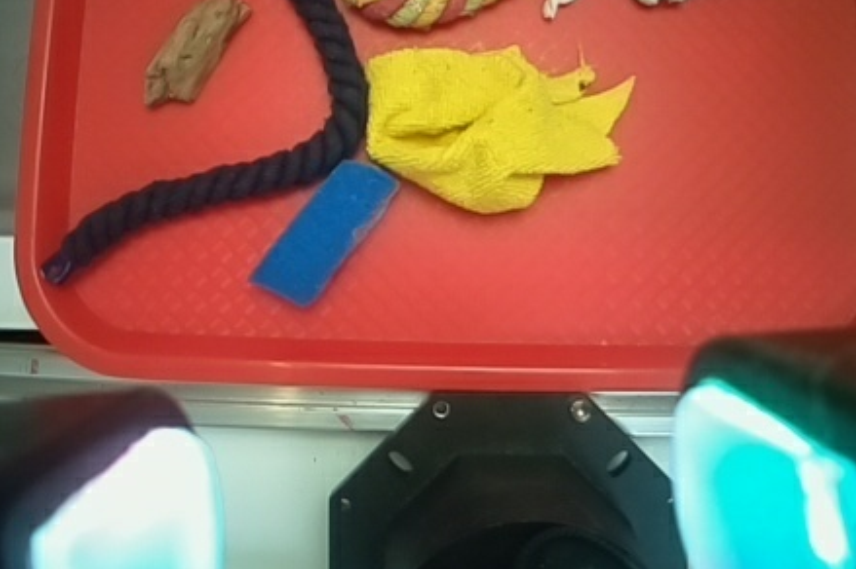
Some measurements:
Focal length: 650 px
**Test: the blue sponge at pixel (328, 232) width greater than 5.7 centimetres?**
nope

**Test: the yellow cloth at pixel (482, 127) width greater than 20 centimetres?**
nope

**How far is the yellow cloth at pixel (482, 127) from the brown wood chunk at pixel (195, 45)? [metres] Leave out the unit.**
0.138

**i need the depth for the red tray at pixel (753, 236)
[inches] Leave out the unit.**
11.9

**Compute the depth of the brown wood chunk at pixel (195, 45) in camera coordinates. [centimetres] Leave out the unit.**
29.5

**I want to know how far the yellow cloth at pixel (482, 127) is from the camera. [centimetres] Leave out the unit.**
28.9

